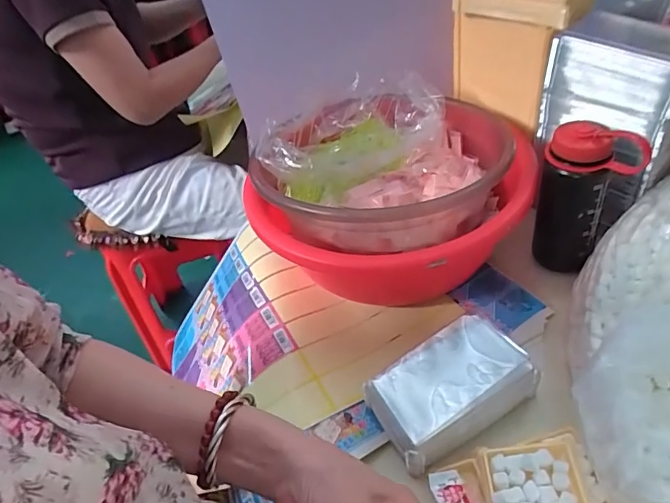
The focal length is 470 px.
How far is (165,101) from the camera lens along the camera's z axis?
84.8 cm

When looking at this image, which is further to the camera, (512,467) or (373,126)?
(373,126)

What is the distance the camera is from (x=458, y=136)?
22.74 inches

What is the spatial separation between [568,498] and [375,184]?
0.364 m

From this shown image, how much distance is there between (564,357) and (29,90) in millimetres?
908

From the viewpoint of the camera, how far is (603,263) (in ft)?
1.344

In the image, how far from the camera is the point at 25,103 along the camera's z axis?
85.0 centimetres

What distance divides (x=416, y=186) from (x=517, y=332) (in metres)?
0.203

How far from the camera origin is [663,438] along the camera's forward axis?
1.053 feet

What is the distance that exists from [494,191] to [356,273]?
227mm

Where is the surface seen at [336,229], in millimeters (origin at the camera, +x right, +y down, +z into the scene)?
(3, -21, 460)

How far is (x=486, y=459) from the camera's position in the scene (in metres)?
0.368

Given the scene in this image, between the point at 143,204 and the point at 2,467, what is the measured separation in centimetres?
83.7

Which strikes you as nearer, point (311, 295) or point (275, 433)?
point (275, 433)

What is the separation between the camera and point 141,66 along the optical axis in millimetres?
830

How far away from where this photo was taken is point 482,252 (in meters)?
0.445

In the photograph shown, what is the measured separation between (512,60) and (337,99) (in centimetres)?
23.3

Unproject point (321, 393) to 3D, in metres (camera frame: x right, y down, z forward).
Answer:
(-0.012, 0.135, 0.446)

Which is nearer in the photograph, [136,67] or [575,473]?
[575,473]

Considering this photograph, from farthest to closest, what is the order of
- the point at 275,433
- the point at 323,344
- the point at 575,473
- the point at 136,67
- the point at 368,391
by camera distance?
the point at 136,67 > the point at 323,344 > the point at 368,391 > the point at 575,473 > the point at 275,433

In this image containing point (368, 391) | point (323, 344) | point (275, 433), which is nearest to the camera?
point (275, 433)

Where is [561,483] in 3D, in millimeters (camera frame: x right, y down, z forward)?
(171, 176, 339)

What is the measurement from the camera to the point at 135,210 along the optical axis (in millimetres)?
969
